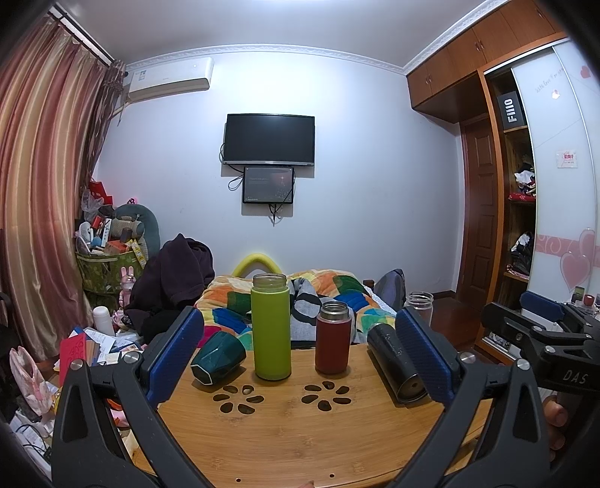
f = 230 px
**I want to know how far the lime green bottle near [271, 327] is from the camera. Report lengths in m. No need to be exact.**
around 0.34 m

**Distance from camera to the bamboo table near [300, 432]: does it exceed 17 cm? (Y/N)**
Y

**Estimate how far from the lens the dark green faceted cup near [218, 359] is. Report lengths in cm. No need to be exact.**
around 32 cm

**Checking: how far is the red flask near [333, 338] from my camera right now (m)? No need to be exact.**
around 0.35 m

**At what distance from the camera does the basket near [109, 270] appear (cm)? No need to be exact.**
around 125 cm

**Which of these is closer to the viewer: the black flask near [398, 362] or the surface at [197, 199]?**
the black flask near [398, 362]

